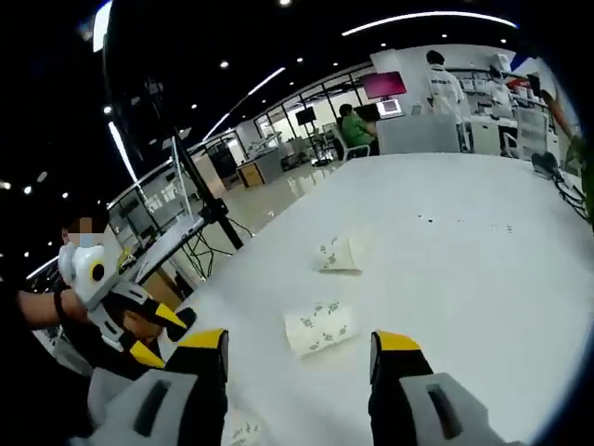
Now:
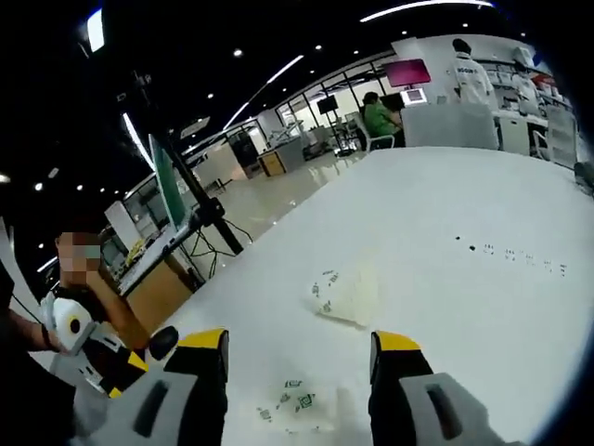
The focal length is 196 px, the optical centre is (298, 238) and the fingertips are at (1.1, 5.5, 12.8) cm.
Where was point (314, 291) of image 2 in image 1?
[321, 250]
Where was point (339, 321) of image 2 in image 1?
[339, 273]
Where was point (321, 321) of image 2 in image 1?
[325, 275]
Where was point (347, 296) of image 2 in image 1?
[344, 252]
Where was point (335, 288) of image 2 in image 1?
[336, 246]
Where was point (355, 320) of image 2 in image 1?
[351, 268]
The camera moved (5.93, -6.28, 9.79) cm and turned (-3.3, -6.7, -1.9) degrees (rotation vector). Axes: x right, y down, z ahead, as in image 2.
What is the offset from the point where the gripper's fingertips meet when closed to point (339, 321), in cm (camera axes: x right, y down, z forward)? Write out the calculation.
In image 1: (339, 273)
Lens distortion: too large to triangulate
Depth ~ 24.6 cm
Right of the camera ~ 5.6 cm
Down from the camera ~ 11.4 cm
Offset = (right, down, depth) - fingertips = (5.6, 11.4, 24.6) - (1.1, 5.5, 12.8) = (4.5, 5.9, 11.8) cm
If I closed now, would that point be between the fingertips? no
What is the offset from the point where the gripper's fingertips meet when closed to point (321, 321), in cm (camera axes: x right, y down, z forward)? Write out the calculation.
In image 1: (325, 275)
Lens distortion: small
Corrected for the turn = (325, 275) rotated by (3.3, 6.7, 1.9) degrees = (347, 265)
Parallax in y = 265 - 321 = -56 px
Pixels from centre = 265 - 238 = 27 px
Depth = (focal length * move down - pixels from centre * move ahead) / parallax = (196 * (-6.28) - 27 * 9.79) / (-56) = (-1230.88 - 264.33) / (-56) = -1495.21 / (-56) = 26.7 cm
Right of the camera ~ 3.4 cm
Down from the camera ~ 12.0 cm
Offset = (right, down, depth) - fingertips = (3.4, 12.0, 26.7) - (1.1, 5.5, 12.8) = (2.3, 6.5, 13.9) cm
If I closed now, would that point be between the fingertips? no
